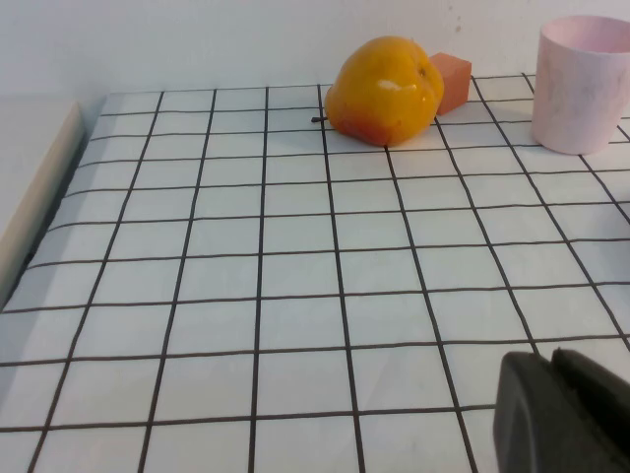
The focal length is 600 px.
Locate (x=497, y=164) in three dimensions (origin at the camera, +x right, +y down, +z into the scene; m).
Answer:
(0.139, -0.061, 0.465)

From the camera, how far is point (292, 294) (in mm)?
357

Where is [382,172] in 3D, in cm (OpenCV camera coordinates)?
(5.0, -5.3, 45.9)

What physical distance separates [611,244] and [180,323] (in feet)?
0.90

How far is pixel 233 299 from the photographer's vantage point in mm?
356

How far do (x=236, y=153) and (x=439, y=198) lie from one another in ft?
0.55

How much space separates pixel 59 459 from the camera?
0.912 feet

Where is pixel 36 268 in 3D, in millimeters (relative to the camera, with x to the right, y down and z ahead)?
(-177, 16, 382)

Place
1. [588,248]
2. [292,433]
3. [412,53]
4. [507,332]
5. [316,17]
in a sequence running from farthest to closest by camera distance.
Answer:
[316,17] → [412,53] → [588,248] → [507,332] → [292,433]

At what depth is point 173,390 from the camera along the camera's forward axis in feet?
1.00

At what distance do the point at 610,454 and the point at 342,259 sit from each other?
0.30 meters

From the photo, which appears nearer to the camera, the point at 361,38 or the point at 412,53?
the point at 412,53

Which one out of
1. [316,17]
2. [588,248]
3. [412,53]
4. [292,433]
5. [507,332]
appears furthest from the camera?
[316,17]

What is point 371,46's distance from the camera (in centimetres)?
45.1

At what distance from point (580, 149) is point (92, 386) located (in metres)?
0.39

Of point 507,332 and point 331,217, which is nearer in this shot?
point 507,332

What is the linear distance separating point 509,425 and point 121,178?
1.357 ft

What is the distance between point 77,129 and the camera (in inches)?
21.26

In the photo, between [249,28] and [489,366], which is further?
[249,28]

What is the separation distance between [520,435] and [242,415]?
0.23m

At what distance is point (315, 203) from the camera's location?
0.43 metres

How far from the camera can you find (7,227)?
40.0cm

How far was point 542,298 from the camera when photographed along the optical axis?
1.149ft
